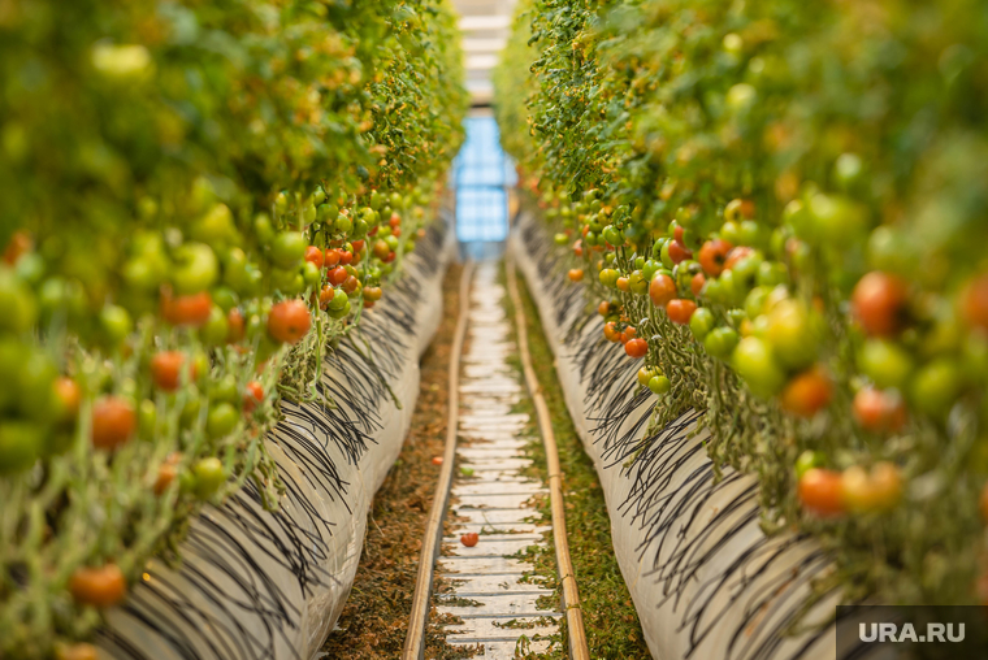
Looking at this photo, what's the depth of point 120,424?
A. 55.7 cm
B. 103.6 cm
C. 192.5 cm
B. 103.6 cm
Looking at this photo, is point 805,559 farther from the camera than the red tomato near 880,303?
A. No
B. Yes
B. Yes
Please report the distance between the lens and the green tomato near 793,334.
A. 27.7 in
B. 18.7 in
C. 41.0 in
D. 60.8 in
C. 41.0 in
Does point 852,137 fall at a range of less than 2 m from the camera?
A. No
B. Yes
B. Yes
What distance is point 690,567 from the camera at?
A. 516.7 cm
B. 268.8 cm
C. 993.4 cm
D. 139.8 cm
D. 139.8 cm
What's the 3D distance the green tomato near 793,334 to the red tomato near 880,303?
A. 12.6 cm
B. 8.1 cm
A. 12.6 cm
